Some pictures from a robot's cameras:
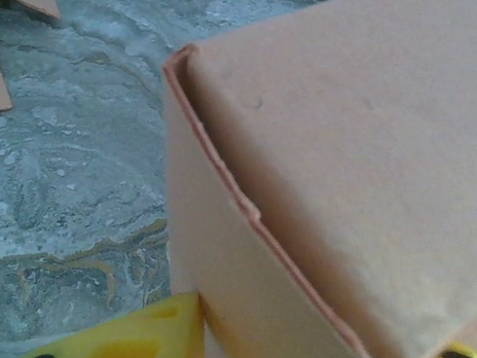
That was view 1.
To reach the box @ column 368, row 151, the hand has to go right.
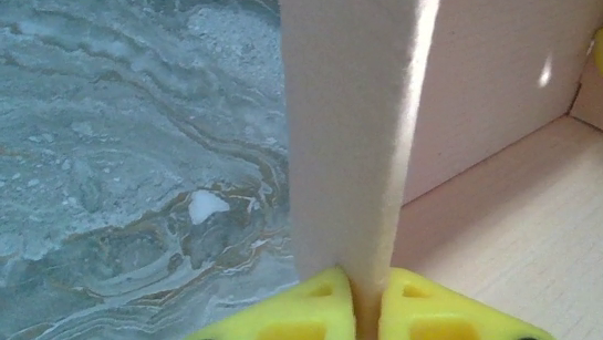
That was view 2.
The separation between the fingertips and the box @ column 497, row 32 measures 9.1 cm.
